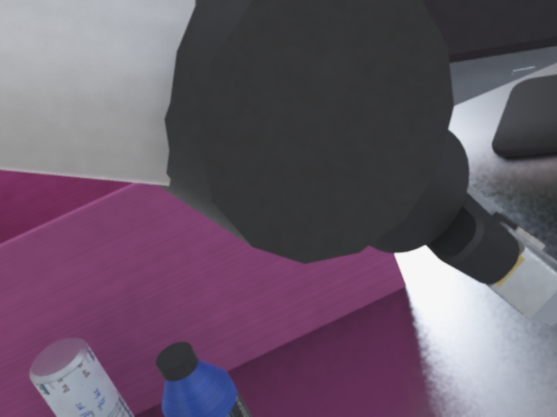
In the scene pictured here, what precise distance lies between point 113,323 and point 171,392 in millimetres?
153

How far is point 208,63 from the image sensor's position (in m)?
0.280

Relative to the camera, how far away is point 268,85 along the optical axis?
0.956 feet

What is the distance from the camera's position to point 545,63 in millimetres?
2100

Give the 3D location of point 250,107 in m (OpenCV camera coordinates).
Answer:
(-0.009, -0.033, 0.290)

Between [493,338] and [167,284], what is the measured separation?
29.4 centimetres

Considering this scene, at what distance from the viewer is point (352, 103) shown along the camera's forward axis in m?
0.310

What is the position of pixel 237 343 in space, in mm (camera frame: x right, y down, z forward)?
(-39, 130, 853)

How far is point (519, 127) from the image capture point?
3.340ft

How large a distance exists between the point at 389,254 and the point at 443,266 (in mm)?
64

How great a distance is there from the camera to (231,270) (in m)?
0.817

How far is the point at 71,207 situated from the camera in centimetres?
107.2

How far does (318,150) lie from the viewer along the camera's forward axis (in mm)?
308

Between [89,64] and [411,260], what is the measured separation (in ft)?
2.132

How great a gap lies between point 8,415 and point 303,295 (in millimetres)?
296

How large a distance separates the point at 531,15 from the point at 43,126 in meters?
0.782

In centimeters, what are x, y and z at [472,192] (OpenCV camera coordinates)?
(11.0, -0.9, 49.7)

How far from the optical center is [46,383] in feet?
2.383
